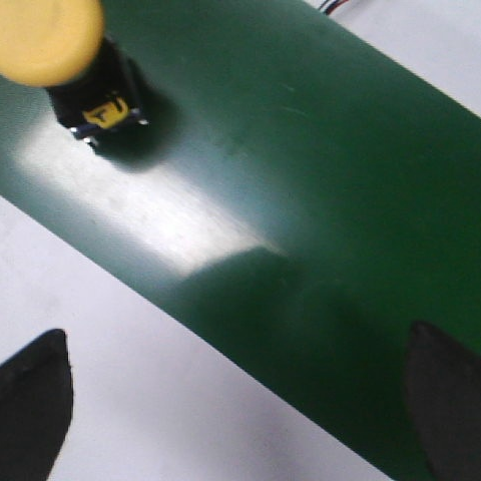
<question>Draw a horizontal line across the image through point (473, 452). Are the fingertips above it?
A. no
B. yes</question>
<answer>B</answer>
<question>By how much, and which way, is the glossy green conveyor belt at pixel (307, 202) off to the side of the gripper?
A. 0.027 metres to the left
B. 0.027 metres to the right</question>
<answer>B</answer>
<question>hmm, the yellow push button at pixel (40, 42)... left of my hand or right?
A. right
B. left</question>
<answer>B</answer>
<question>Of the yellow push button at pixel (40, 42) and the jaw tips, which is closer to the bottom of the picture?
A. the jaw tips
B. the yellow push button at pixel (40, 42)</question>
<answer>A</answer>
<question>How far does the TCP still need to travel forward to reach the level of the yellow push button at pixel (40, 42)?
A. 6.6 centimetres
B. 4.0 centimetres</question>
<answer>B</answer>
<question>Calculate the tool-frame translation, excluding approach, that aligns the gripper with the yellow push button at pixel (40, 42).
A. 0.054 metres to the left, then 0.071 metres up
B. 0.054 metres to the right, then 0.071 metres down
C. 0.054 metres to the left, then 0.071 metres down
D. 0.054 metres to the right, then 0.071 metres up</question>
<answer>A</answer>
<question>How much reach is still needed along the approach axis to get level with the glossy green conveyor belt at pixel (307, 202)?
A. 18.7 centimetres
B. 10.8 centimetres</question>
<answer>B</answer>
